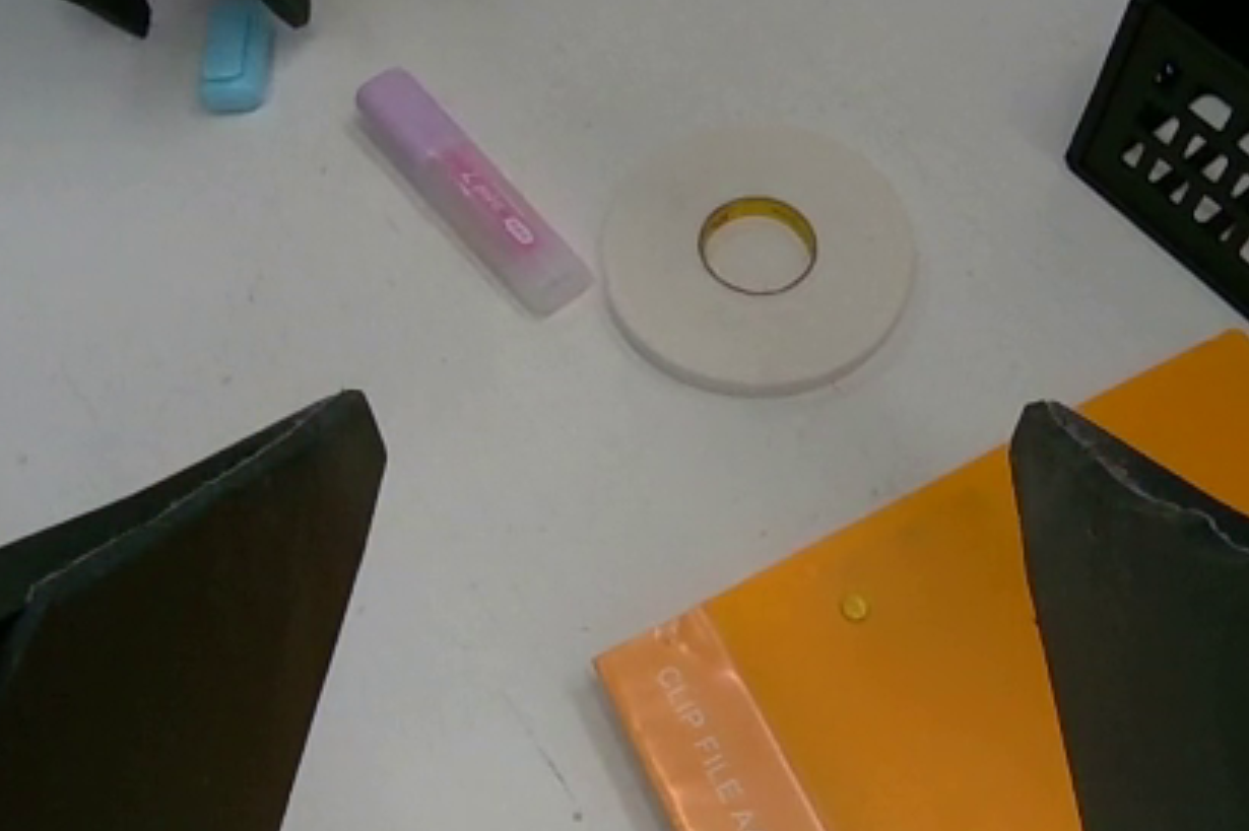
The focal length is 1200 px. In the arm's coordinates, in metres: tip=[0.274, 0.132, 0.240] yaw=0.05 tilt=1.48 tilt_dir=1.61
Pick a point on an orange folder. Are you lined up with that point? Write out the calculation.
Orange folder: at (860, 753)
Where the gripper would land if lowered straight down: (682, 784)
Offset right in the image: about 0.050 m
Offset up in the image: about 0.010 m
Image right, in the arm's axes = (cos(yaw), sin(yaw)) = (cos(0.05), sin(0.05)) = (0.999, 0.050)
Image up, in the arm's axes = (-sin(yaw), cos(yaw)) = (-0.050, 0.999)
Move = offset right * image right + offset up * image up = 0.050 * (0.999, 0.050) + 0.010 * (-0.050, 0.999) = (0.049, 0.012) m
Goal = tip + move = (0.274, 0.132) + (0.049, 0.012) = (0.323, 0.144) m
Distance to move = sqrt(0.049^2 + 0.012^2) = 0.050 m
Lined up (within 0.02 m)? 0.050 >= 0.02, so no
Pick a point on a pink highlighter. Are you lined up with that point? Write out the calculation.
Pink highlighter: at (409, 126)
Where the gripper would land if lowered straight down: (682, 784)
Offset right in the image: about -0.106 m
Offset up in the image: about 0.224 m
Image right, in the arm's axes = (cos(yaw), sin(yaw)) = (cos(0.05), sin(0.05)) = (0.999, 0.050)
Image up, in the arm's axes = (-sin(yaw), cos(yaw)) = (-0.050, 0.999)
Move = offset right * image right + offset up * image up = -0.106 * (0.999, 0.050) + 0.224 * (-0.050, 0.999) = (-0.117, 0.218) m
Goal = tip + move = (0.274, 0.132) + (-0.117, 0.218) = (0.157, 0.350) m
Distance to move = sqrt((-0.117)^2 + 0.218^2) = 0.247 m
Lined up (within 0.02 m)? 0.247 >= 0.02, so no
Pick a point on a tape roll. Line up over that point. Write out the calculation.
Tape roll: at (775, 333)
Where the gripper would land if lowered straight down: (682, 784)
Offset right in the image: about 0.027 m
Offset up in the image: about 0.147 m
Image right, in the arm's axes = (cos(yaw), sin(yaw)) = (cos(0.05), sin(0.05)) = (0.999, 0.050)
Image up, in the arm's axes = (-sin(yaw), cos(yaw)) = (-0.050, 0.999)
Move = offset right * image right + offset up * image up = 0.027 * (0.999, 0.050) + 0.147 * (-0.050, 0.999) = (0.020, 0.148) m
Goal = tip + move = (0.274, 0.132) + (0.020, 0.148) = (0.294, 0.280) m
Distance to move = sqrt(0.020^2 + 0.148^2) = 0.149 m
Lined up already (within 0.02 m)? 0.149 >= 0.02, so no
